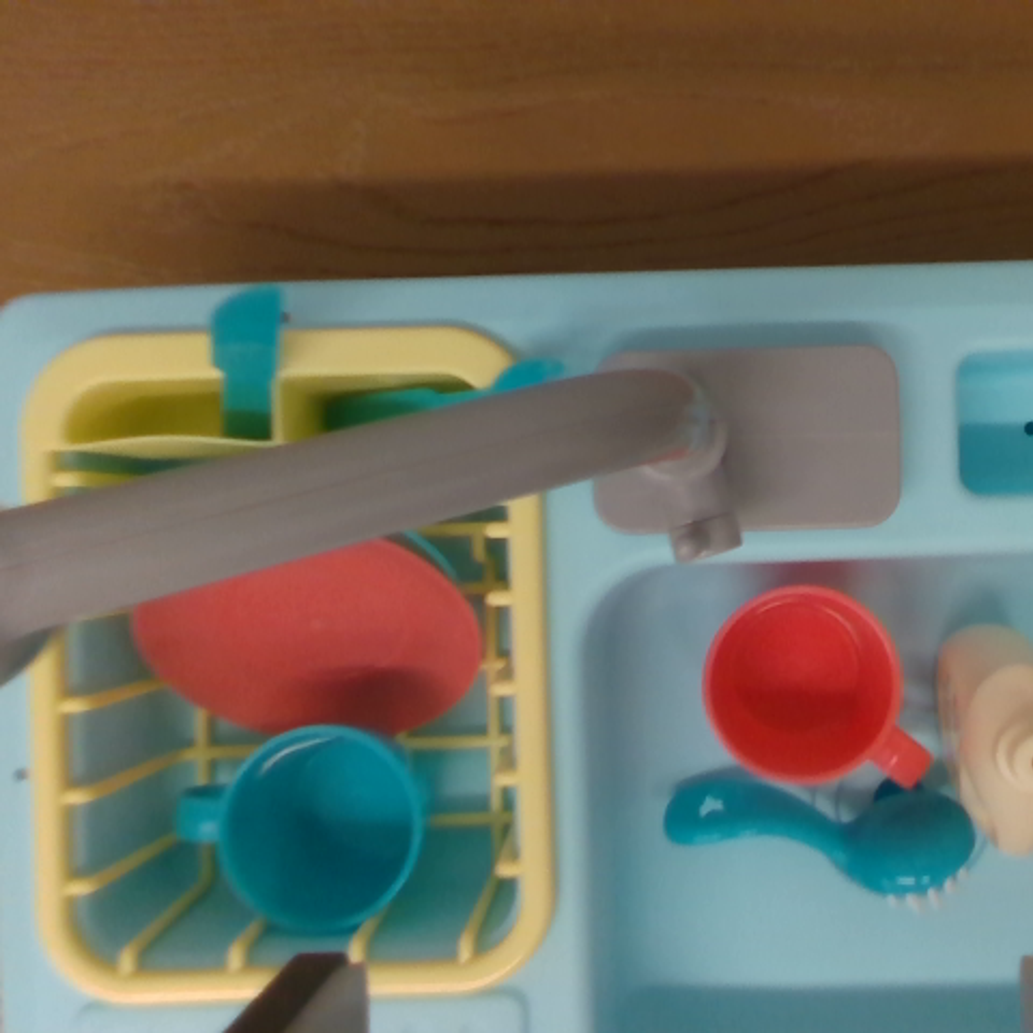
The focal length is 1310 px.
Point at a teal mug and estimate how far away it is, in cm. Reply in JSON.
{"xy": [323, 829], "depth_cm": 42.1}
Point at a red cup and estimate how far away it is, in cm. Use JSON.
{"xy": [808, 683], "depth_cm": 42.6}
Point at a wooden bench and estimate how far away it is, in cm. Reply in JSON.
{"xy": [689, 106], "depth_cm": 46.8}
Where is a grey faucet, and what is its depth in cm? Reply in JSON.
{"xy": [323, 493], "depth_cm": 18.6}
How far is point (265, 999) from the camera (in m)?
0.128
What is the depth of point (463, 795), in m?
0.431
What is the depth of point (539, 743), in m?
0.364
